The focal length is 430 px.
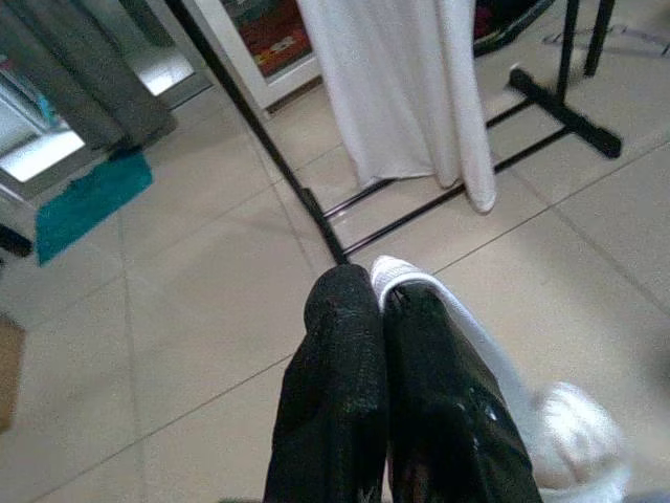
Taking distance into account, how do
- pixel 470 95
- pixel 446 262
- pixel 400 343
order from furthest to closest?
1. pixel 446 262
2. pixel 470 95
3. pixel 400 343

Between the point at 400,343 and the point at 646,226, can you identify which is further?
the point at 646,226

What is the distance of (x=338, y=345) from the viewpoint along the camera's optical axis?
0.212 feet

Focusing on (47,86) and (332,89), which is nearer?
(332,89)

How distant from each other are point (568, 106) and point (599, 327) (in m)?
0.545

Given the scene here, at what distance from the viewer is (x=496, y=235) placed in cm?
97.4

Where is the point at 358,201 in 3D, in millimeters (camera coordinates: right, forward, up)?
(54, 1141, 138)

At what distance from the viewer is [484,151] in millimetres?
874

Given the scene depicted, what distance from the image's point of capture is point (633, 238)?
0.877 metres

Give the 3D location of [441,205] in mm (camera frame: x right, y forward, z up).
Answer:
(254, 1056, 118)

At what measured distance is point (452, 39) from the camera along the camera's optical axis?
0.702 m

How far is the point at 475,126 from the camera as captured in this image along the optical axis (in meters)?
0.828

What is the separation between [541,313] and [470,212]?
28.8cm

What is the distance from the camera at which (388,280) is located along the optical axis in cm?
8.5

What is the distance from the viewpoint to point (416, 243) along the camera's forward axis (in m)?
1.028

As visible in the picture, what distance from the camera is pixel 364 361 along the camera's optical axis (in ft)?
0.206

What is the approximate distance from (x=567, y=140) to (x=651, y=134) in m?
0.171

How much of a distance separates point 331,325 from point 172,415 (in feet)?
3.531

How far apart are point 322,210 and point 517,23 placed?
2.638ft

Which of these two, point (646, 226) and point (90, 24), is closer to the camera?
point (646, 226)

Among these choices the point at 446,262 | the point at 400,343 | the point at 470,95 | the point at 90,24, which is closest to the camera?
the point at 400,343

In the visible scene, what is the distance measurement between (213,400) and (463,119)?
0.816 metres

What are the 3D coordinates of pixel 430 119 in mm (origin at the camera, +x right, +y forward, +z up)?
(192, 883, 277)
